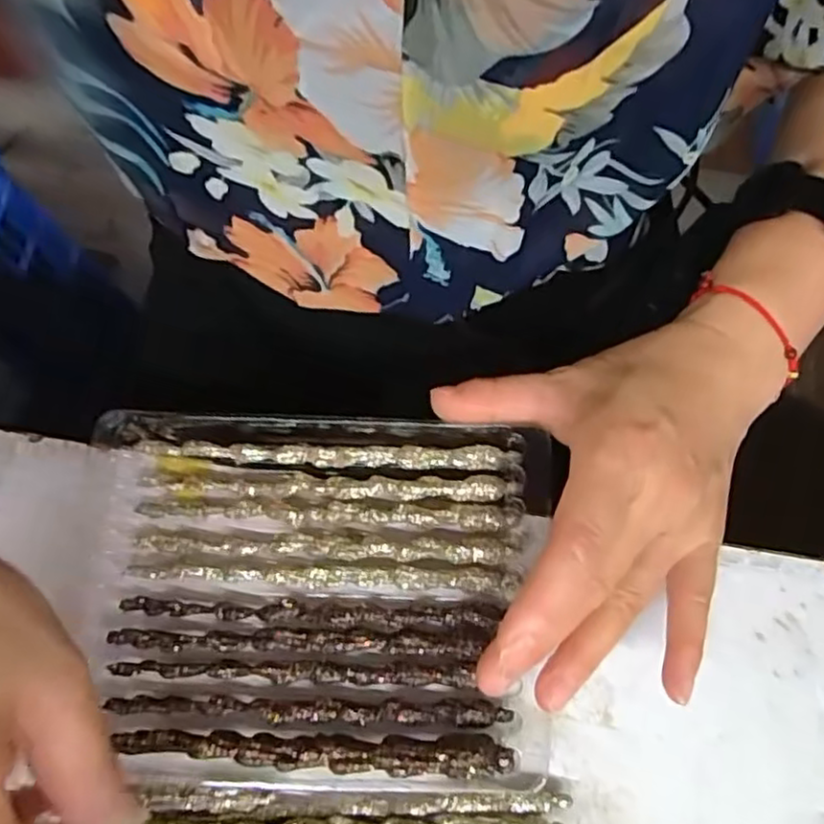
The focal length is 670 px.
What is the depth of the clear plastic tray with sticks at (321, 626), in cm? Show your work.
Endpoints: (105, 587), (519, 587)
Actual size ≈ 16.2 cm
Size in the image = 519 - 105 = 414 px
Depth = focal length × actual size / size in the image = 670 × 16.2 / 414 = 26.2 cm
